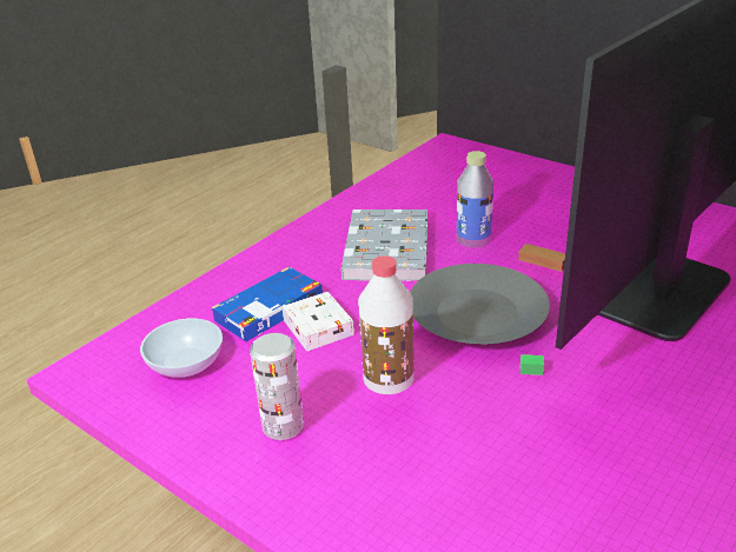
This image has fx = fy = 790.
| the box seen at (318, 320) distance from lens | 115 centimetres. |
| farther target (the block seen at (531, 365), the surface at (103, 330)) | The surface at (103, 330). |
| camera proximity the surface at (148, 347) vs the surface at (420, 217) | The surface at (148, 347). |
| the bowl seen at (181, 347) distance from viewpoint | 115 centimetres. |
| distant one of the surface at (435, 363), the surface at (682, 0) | The surface at (682, 0). |
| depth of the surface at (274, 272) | 132 centimetres. |
